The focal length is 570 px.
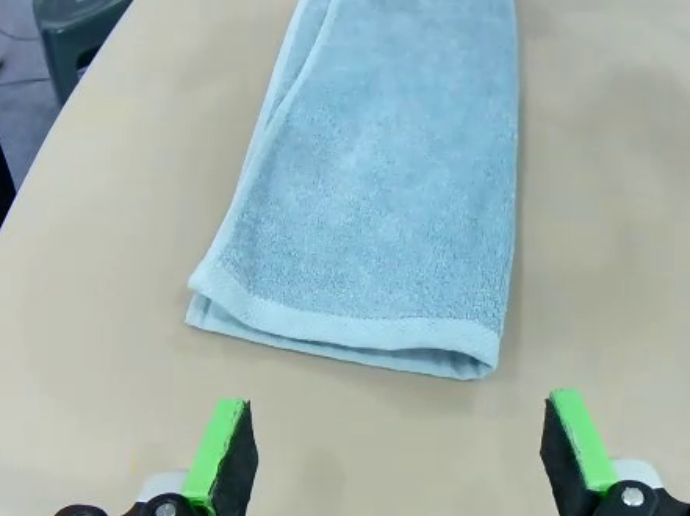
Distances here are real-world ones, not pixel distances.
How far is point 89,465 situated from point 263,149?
8.59 inches

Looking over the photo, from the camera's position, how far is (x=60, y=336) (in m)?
0.29

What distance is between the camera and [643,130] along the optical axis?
0.39 meters

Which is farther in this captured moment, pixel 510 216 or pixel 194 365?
pixel 510 216

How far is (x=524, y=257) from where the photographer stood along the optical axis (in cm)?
32.5

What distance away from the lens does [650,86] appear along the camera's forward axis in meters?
0.41

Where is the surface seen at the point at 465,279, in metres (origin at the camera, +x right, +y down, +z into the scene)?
(0.068, 0.012, 0.315)

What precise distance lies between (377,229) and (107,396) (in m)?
0.18

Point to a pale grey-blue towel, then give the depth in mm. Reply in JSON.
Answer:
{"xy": [370, 171], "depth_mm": 354}

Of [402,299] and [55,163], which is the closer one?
[402,299]

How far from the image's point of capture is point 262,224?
33.0cm

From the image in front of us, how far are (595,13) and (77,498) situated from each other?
1.824ft

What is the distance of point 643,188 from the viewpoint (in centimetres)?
35.6

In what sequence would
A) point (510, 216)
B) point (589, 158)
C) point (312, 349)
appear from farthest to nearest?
point (589, 158), point (510, 216), point (312, 349)

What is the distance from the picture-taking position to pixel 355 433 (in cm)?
27.1

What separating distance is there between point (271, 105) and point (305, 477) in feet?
0.81

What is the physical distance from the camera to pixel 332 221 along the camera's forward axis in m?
0.33

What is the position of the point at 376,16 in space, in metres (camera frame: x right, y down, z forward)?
(0.023, -0.199, 0.439)
